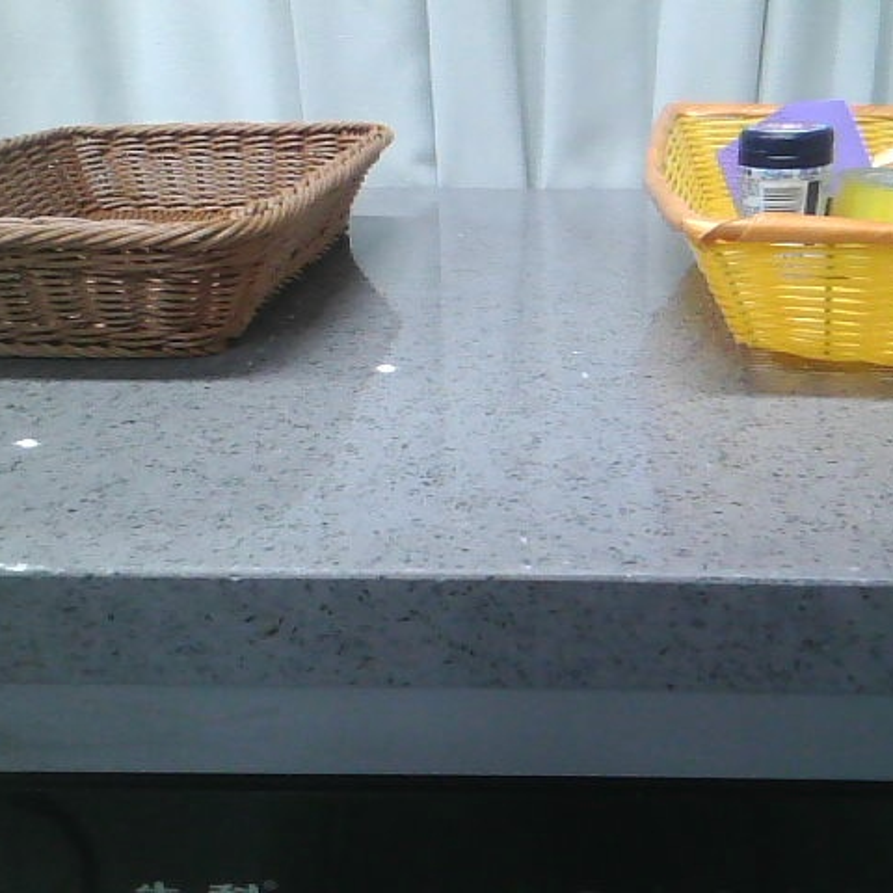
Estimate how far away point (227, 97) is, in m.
0.833
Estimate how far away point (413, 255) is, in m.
0.868
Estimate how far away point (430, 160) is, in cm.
83.4
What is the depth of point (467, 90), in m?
0.798
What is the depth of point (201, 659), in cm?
26.4
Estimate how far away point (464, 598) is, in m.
0.255
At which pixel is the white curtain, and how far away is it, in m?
(460, 95), 0.800 m
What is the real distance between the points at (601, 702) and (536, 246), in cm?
66.0
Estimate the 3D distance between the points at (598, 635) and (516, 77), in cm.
67.9
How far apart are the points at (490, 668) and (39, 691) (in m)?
0.150
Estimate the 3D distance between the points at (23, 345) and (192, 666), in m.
0.214
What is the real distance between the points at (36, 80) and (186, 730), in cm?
74.4
